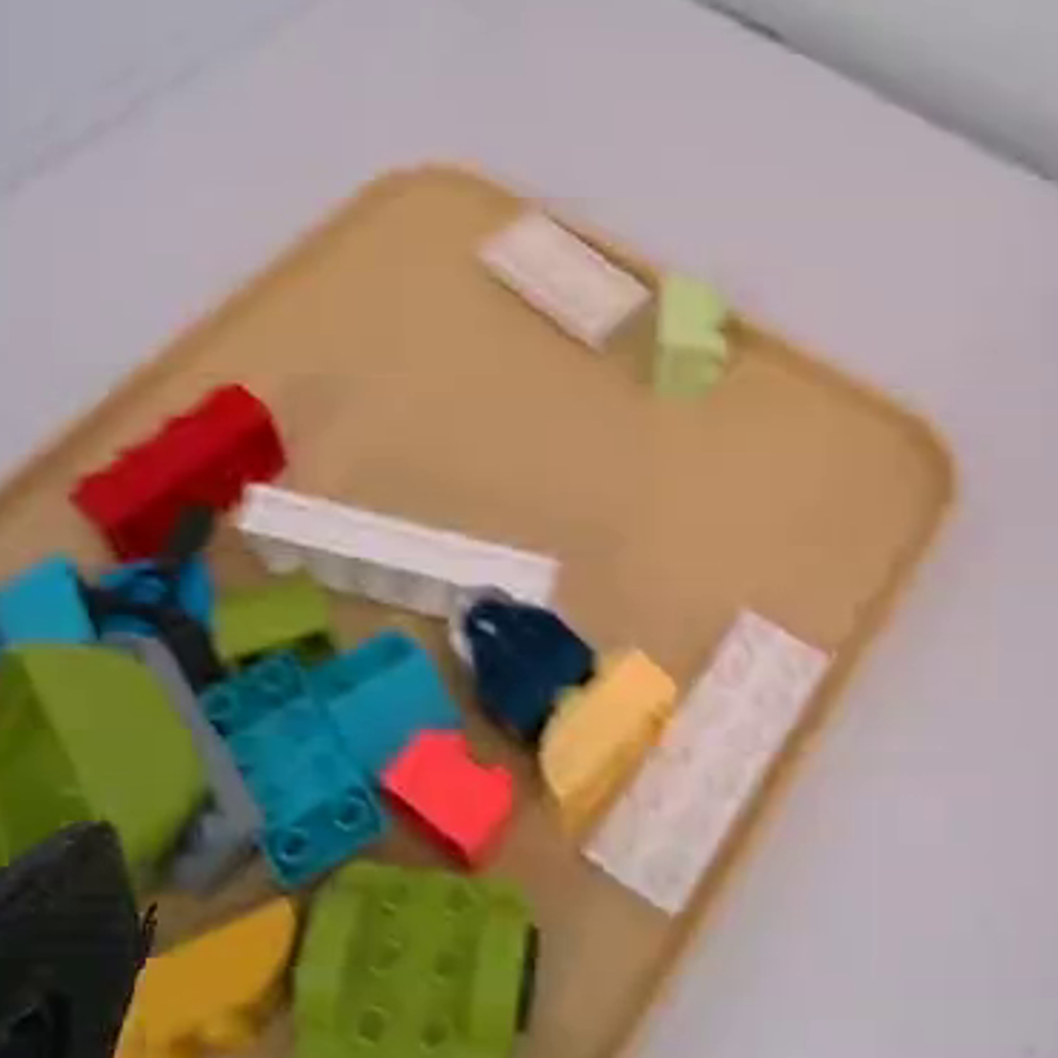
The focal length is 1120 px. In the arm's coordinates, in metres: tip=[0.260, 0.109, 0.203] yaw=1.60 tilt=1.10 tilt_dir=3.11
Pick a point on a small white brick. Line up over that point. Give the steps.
Small white brick: at (567, 281)
Spot straight below the gripper: below the image
Offset right in the image ≈ -0.017 m
Offset up in the image ≈ 0.292 m
Image right, in the arm's axes = (cos(yaw), sin(yaw)) = (cos(1.60), sin(1.60)) = (-0.029, 1.000)
Image up, in the arm's axes = (-sin(yaw), cos(yaw)) = (-1.000, -0.029)
Move = offset right × image right + offset up × image up = -0.017 × (-0.029, 1.000) + 0.292 × (-1.000, -0.029) = (-0.292, -0.025) m
New position = tip + move = (0.260, 0.109) + (-0.292, -0.025) = (-0.032, 0.084) m
Length of the move = √((-0.292)² + (-0.025)²) = 0.293 m
Lined up already (within 0.02 m)? 0.293 ≥ 0.02, so no
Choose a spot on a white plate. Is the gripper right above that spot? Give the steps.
White plate: at (707, 759)
Spot straight below the gripper: below the image
Offset right in the image ≈ 0.035 m
Offset up in the image ≈ 0.103 m
Image right, in the arm's axes = (cos(yaw), sin(yaw)) = (cos(1.60), sin(1.60)) = (-0.029, 1.000)
Image up, in the arm's axes = (-sin(yaw), cos(yaw)) = (-1.000, -0.029)
Move = offset right × image right + offset up × image up = 0.035 × (-0.029, 1.000) + 0.103 × (-1.000, -0.029) = (-0.104, 0.032) m
New position = tip + move = (0.260, 0.109) + (-0.104, 0.032) = (0.156, 0.141) m
Length of the move = √((-0.104)² + 0.032²) = 0.109 m
Lined up (within 0.02 m)? 0.109 ≥ 0.02, so no
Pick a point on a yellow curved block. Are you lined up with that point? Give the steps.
Yellow curved block: at (213, 985)
Spot straight below the gripper: below the image
Offset right in the image ≈ -0.091 m
Offset up in the image ≈ 0.032 m
Image right, in the arm's axes = (cos(yaw), sin(yaw)) = (cos(1.60), sin(1.60)) = (-0.029, 1.000)
Image up, in the arm's axes = (-sin(yaw), cos(yaw)) = (-1.000, -0.029)
Move = offset right × image right + offset up × image up = -0.091 × (-0.029, 1.000) + 0.032 × (-1.000, -0.029) = (-0.029, -0.092) m
New position = tip + move = (0.260, 0.109) + (-0.029, -0.092) = (0.231, 0.017) m
Length of the move = √((-0.029)² + (-0.092)²) = 0.096 m
Lined up (within 0.02 m)? 0.096 ≥ 0.02, so no
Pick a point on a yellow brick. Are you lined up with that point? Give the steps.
Yellow brick: at (607, 739)
Spot straight below the gripper: below the image
Offset right in the image ≈ 0.003 m
Offset up in the image ≈ 0.100 m
Image right, in the arm's axes = (cos(yaw), sin(yaw)) = (cos(1.60), sin(1.60)) = (-0.029, 1.000)
Image up, in the arm's axes = (-sin(yaw), cos(yaw)) = (-1.000, -0.029)
Move = offset right × image right + offset up × image up = 0.003 × (-0.029, 1.000) + 0.100 × (-1.000, -0.029) = (-0.100, 0.000) m
New position = tip + move = (0.260, 0.109) + (-0.100, 0.000) = (0.160, 0.109) m
Length of the move = √((-0.100)² + 0.000²) = 0.100 m
Lined up (within 0.02 m)? 0.100 ≥ 0.02, so no
